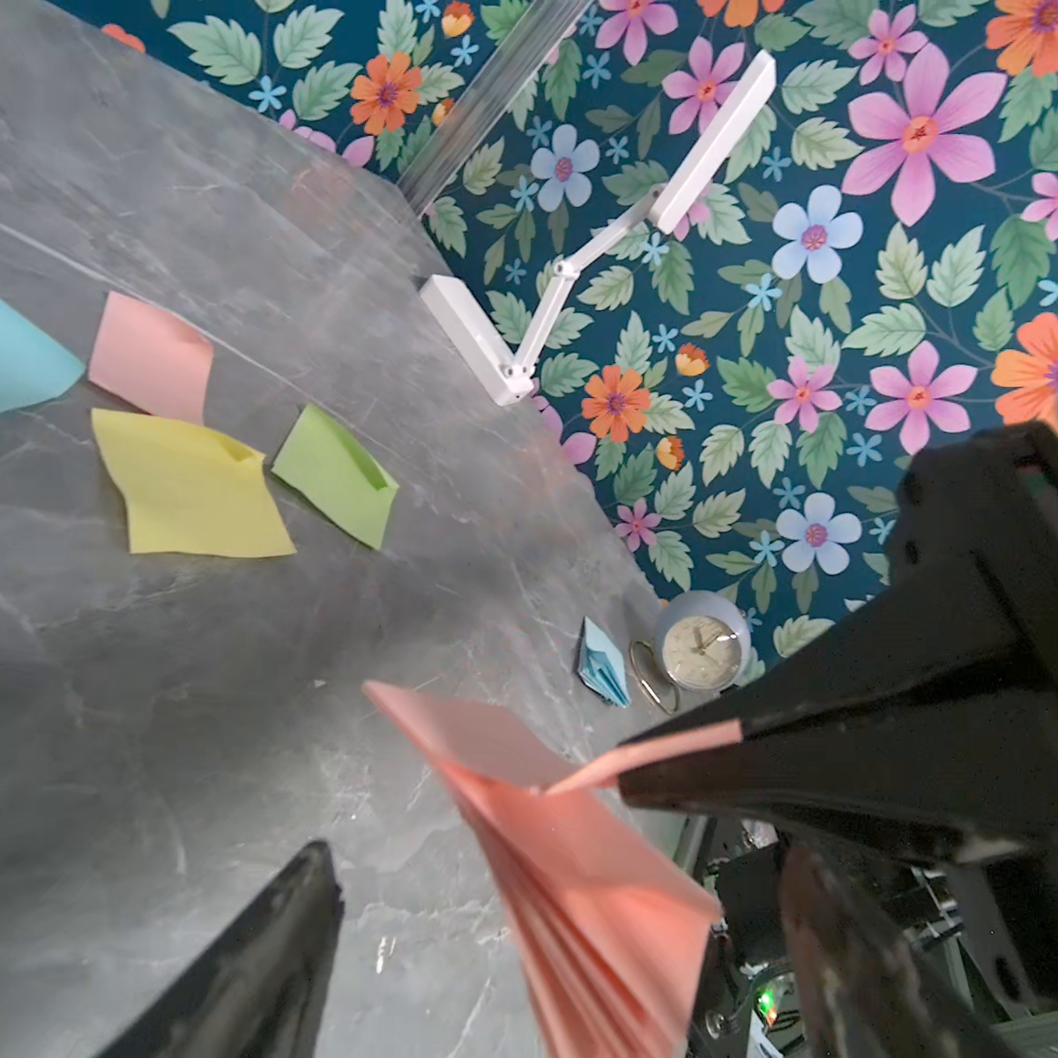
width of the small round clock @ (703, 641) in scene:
8.4 cm
